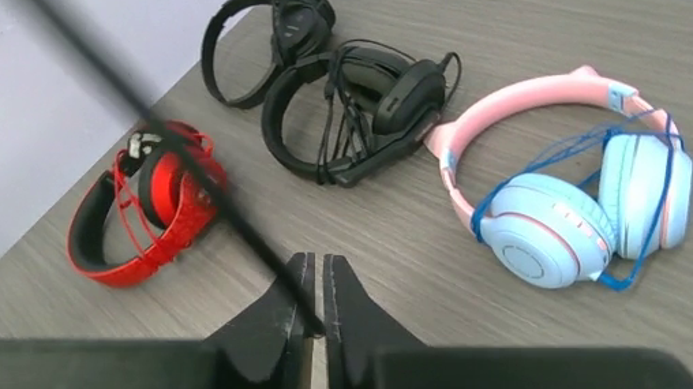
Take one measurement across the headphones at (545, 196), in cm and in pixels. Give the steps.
Actual size ~ 16.0 cm
Endpoints: (475, 232), (677, 132)
Apparent size = sqrt((677 - 475)**2 + (232 - 132)**2) = 225 px
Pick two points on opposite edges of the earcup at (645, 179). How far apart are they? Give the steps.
Actual size ~ 8.0 cm
Endpoints: (641, 248), (648, 135)
Apparent size = sqrt((648 - 641)**2 + (248 - 135)**2) = 113 px
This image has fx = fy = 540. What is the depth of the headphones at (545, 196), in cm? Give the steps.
Distance from the camera = focal length * actual size / apparent size = 540 * 16.0 / 225 = 38.4 cm
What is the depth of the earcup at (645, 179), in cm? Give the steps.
Distance from the camera = focal length * actual size / apparent size = 540 * 8.0 / 113 = 38.2 cm
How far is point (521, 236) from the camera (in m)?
0.364
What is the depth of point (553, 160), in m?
0.466
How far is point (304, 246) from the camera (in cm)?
50.8
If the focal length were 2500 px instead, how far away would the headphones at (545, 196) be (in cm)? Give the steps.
Distance from the camera = focal length * actual size / apparent size = 2500 * 16.0 / 225 = 177.8 cm
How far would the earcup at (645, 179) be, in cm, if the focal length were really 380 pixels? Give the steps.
Distance from the camera = focal length * actual size / apparent size = 380 * 8.0 / 113 = 26.9 cm
